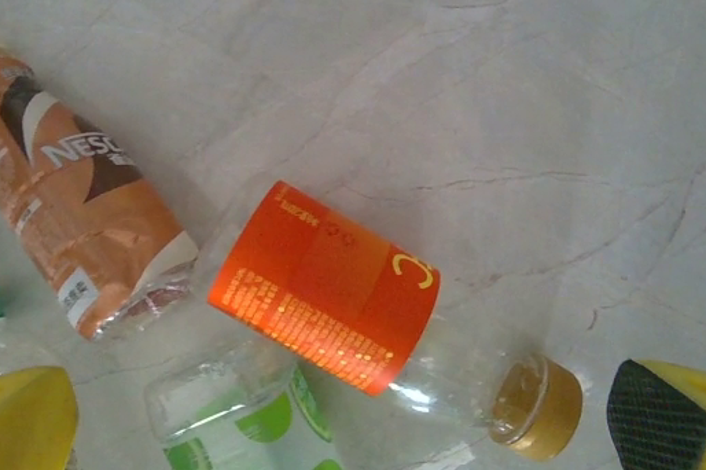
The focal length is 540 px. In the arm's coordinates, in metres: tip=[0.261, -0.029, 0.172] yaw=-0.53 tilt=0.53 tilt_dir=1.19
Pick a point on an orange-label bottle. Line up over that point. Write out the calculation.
Orange-label bottle: at (316, 282)
Going straight down, the gripper lands at: (365, 305)
Error right in the image ≈ -0.018 m
Error up in the image ≈ 0.008 m
Image right, in the arm's axes = (cos(yaw), sin(yaw)) = (cos(-0.53), sin(-0.53)) = (0.863, -0.506)
Image up, in the arm's axes = (-sin(yaw), cos(yaw)) = (0.506, 0.863)
Move = error right × image right + error up × image up = -0.018 × (0.863, -0.506) + 0.008 × (0.506, 0.863) = (-0.011, 0.016) m
New position = tip + move = (0.261, -0.029) + (-0.011, 0.016) = (0.250, -0.013) m
Length of the move = √((-0.011)² + 0.016²) = 0.019 m
Lined up before the move (within 0.02 m)? 0.019 < 0.02, so yes
